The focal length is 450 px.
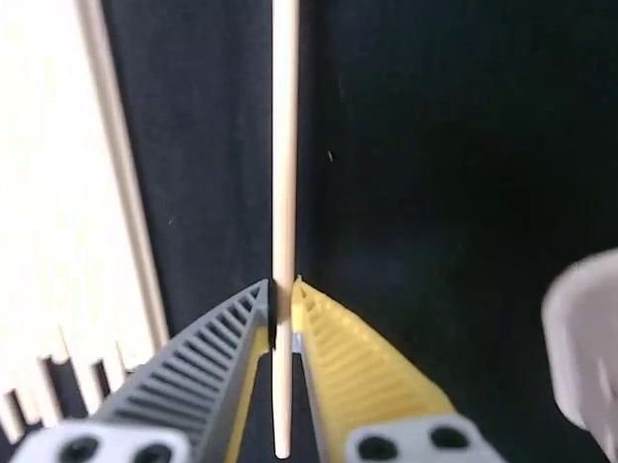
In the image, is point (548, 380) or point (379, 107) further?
point (548, 380)

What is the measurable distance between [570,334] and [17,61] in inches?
6.87

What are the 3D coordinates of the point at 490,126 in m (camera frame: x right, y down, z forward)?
(0.049, -0.028, 0.122)

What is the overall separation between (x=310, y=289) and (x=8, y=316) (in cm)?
10.4

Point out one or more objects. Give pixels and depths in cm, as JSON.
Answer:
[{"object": "cream slotted plastic basket wall", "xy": [42, 240], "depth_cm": 13.6}, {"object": "thin pale wooden chopstick", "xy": [285, 142], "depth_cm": 11.7}]

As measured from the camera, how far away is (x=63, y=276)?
0.461 feet

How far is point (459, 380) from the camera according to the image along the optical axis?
0.157 metres

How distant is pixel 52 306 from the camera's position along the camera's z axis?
0.477ft

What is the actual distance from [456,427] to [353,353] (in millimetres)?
29

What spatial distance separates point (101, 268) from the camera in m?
0.140

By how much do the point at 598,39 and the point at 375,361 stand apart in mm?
97

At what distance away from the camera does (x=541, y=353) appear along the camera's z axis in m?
0.152

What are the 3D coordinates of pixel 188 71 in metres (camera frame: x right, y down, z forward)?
(-0.032, -0.042, 0.117)

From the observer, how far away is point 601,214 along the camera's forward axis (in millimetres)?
132

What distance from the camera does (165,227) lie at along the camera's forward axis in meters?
0.135

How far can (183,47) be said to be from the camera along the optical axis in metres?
0.115

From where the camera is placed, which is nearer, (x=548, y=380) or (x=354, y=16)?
(x=354, y=16)
